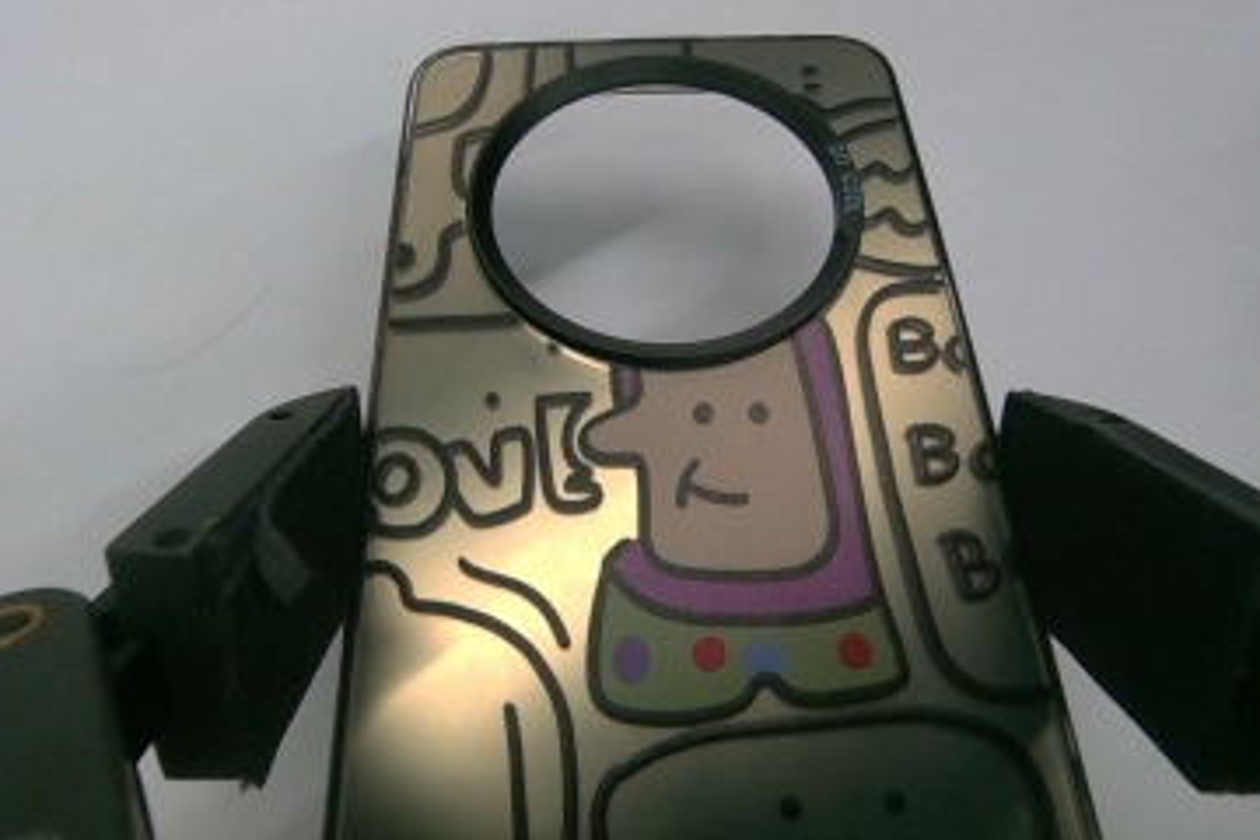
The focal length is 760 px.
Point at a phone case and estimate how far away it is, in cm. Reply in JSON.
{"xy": [698, 638], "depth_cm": 7.9}
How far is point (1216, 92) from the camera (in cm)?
18.2
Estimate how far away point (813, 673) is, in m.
0.077
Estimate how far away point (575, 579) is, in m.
0.082
